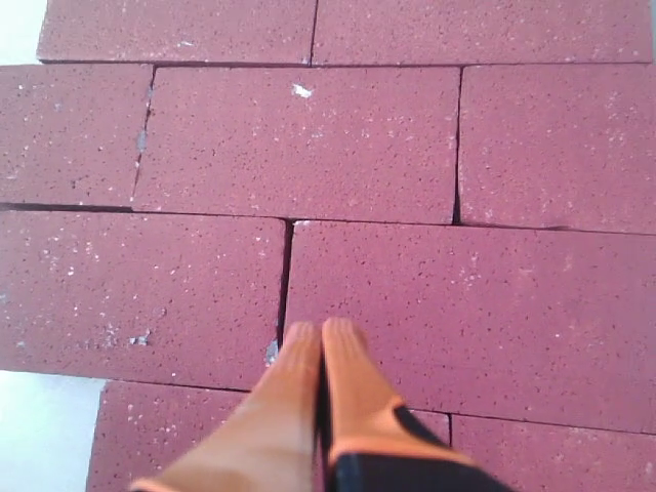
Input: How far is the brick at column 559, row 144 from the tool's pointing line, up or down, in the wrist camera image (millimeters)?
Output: Up by 2 millimetres
